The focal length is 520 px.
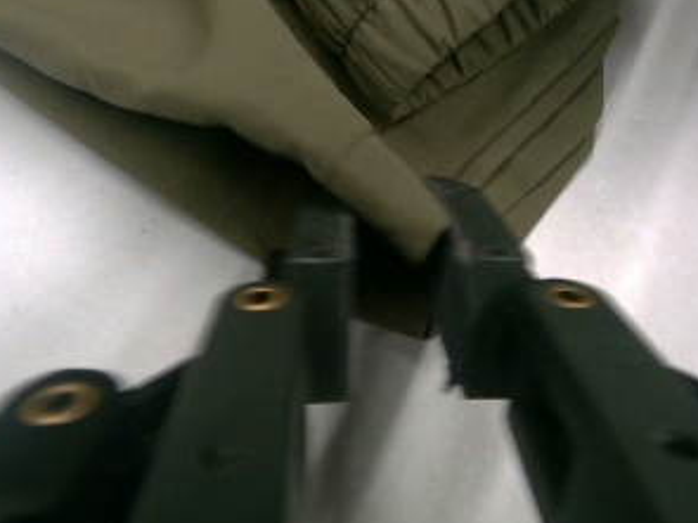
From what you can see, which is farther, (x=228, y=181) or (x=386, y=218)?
(x=228, y=181)

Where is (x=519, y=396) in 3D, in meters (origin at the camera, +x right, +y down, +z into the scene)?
(0.023, 0.018, 0.069)

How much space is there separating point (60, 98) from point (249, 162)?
4.4 cm

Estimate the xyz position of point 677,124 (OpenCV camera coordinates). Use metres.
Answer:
(0.094, -0.039, 0.143)

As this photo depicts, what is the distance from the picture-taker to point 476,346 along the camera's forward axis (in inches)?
2.86

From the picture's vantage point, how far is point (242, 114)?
0.279 feet

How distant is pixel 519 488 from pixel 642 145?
98 mm

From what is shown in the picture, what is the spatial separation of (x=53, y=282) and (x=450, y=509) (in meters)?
0.089

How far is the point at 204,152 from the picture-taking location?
105 mm

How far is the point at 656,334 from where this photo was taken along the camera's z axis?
0.115 meters

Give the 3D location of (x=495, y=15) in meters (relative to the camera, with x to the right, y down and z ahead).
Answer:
(0.030, -0.050, 0.102)

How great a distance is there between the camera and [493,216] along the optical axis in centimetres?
8.4

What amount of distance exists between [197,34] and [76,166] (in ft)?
0.138

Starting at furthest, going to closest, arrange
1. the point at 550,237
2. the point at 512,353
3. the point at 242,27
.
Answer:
1. the point at 550,237
2. the point at 242,27
3. the point at 512,353

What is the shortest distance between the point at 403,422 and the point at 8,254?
0.284 feet

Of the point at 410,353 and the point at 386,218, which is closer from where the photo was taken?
the point at 386,218

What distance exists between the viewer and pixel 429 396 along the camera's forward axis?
0.103m

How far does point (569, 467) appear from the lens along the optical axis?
57 millimetres

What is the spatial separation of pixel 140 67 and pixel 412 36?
0.054 m

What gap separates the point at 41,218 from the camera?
10.9 centimetres

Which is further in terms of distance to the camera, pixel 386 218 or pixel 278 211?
pixel 278 211

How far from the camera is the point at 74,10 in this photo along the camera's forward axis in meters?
0.101

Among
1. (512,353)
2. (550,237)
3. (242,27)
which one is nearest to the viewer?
(512,353)
